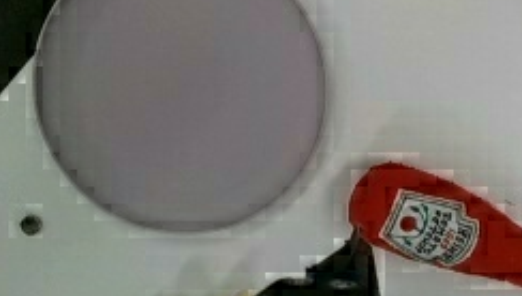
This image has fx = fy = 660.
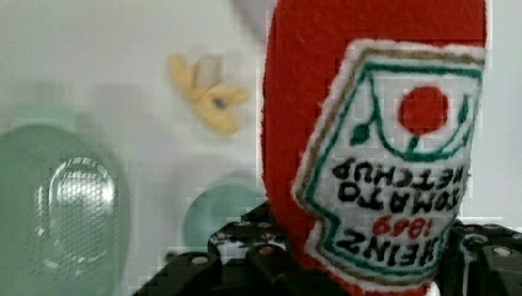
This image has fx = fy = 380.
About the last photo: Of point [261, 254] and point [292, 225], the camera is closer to point [261, 254].
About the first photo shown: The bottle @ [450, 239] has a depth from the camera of 53 cm.
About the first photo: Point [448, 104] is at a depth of 57 cm.
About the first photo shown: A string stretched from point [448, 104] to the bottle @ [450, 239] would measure 12 cm.
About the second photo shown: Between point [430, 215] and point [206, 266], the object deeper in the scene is point [430, 215].
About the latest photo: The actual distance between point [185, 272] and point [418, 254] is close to 8 cm.
